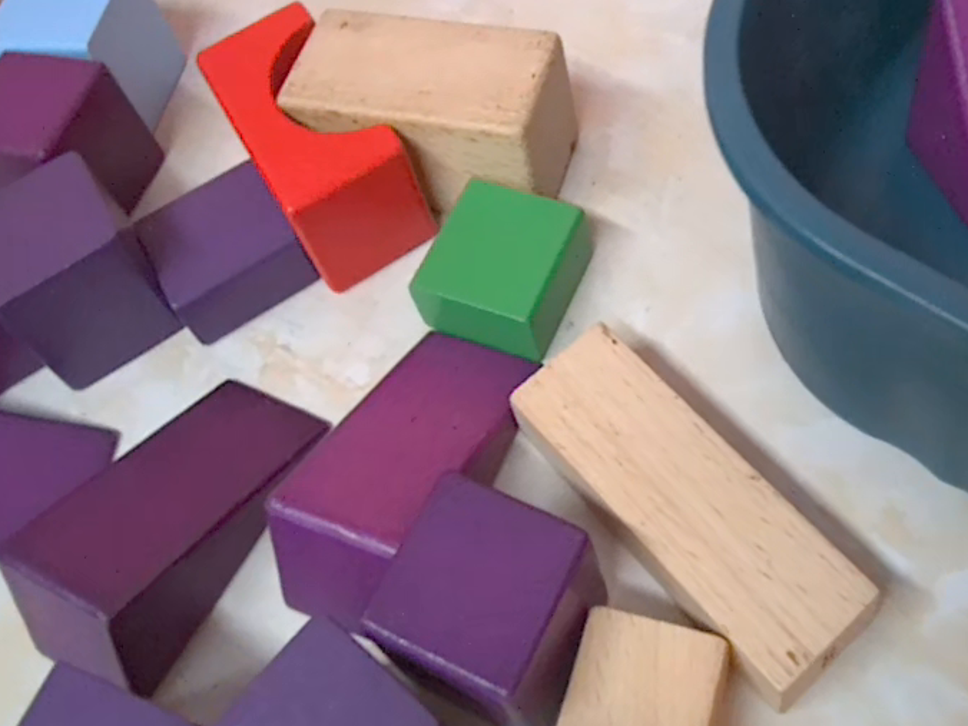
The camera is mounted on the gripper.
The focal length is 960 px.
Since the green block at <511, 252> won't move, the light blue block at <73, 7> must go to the right in the image to meet it.
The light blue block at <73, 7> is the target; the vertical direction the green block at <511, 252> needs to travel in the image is up.
